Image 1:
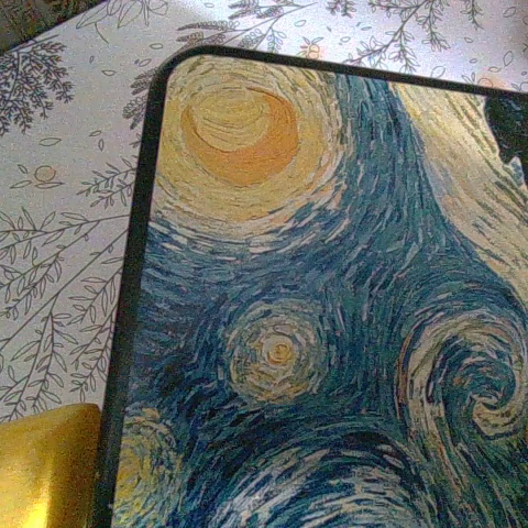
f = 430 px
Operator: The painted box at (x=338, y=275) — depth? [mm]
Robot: The painted box at (x=338, y=275) appears at a camera distance of 92mm.
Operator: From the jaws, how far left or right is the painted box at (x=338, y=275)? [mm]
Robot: The TCP must translate sideways to align with the painted box at (x=338, y=275), by 5mm right.
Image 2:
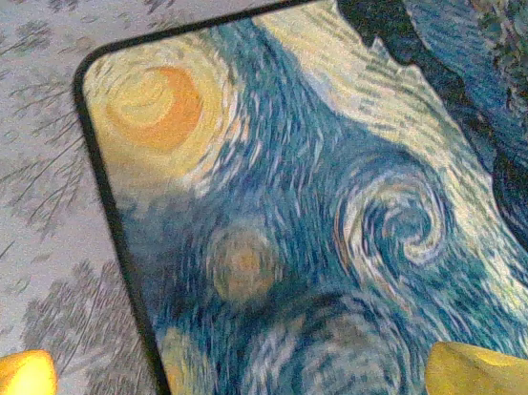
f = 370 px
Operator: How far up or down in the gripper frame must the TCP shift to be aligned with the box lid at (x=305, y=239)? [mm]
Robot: In the end effector's frame, the box lid at (x=305, y=239)'s up/down displacement from the approach line is 25mm up.
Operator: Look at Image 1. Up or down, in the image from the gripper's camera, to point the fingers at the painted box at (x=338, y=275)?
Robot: Seen from the hand camera, aiming at the painted box at (x=338, y=275) calls for a shift up.
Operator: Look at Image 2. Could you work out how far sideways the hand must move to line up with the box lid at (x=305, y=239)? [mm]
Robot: The left-right offset of the box lid at (x=305, y=239) with respect to the end effector is 18mm right.
